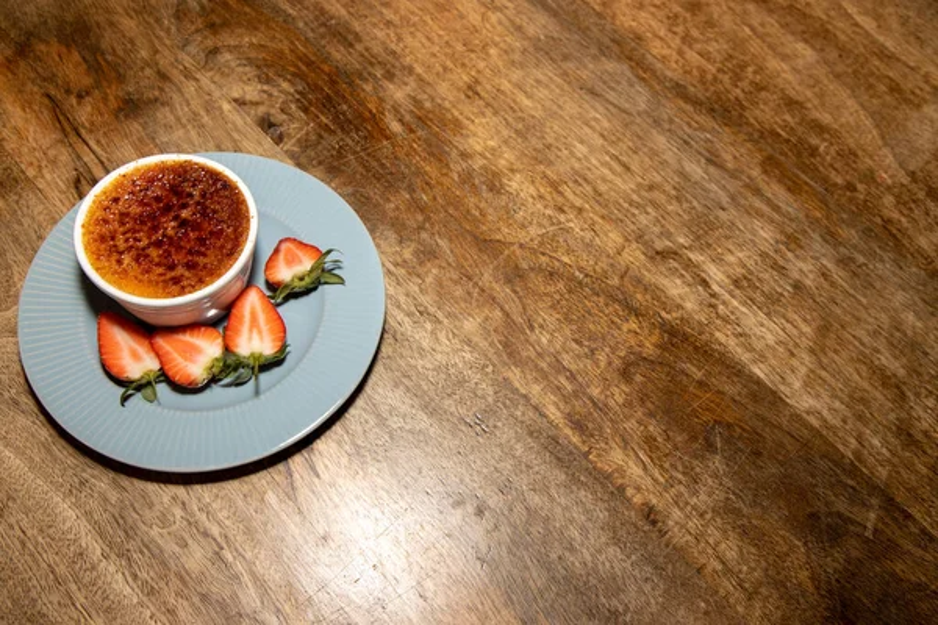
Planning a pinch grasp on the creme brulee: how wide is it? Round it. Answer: 0.09 m
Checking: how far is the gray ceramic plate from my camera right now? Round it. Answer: 0.65 m
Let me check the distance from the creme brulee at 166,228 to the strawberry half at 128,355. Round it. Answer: 0.07 m
